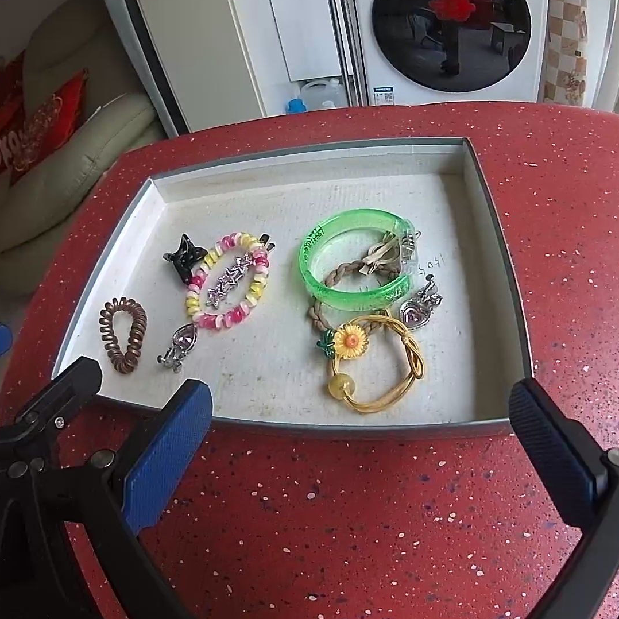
The width of the flower near x=351, y=340 is 0.018 metres.
Seen from the camera, the tray lies at a depth of 0.194 metres.
Seen from the camera, of the flower near x=351, y=340 and the white washing machine the further one is the white washing machine.
